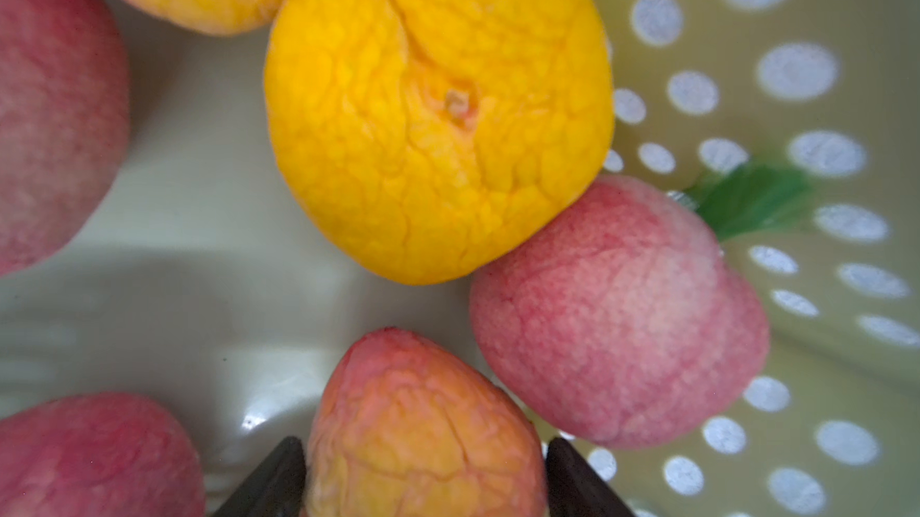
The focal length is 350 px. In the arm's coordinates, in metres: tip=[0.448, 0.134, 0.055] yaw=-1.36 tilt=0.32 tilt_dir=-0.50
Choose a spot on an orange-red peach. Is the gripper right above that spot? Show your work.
Orange-red peach: at (425, 409)
Going straight down, the gripper lands at: (429, 457)
Error right in the picture ~ -0.003 m
Error up in the picture ~ 0.020 m
Picture right, in the arm's axes = (cos(yaw), sin(yaw)) = (cos(-1.36), sin(-1.36)) = (0.209, -0.978)
Picture up, in the arm's axes = (-sin(yaw), cos(yaw)) = (0.978, 0.209)
Move = error right * picture right + error up * picture up = -0.003 * (0.209, -0.978) + 0.020 * (0.978, 0.209) = (0.019, 0.007) m
Goal = tip + move = (0.448, 0.134) + (0.019, 0.007) = (0.467, 0.141) m
Length of the move = sqrt(0.019**2 + 0.007**2) = 0.02025 m
Lined up (within 0.02 m)? 0.02025 >= 0.02, so no
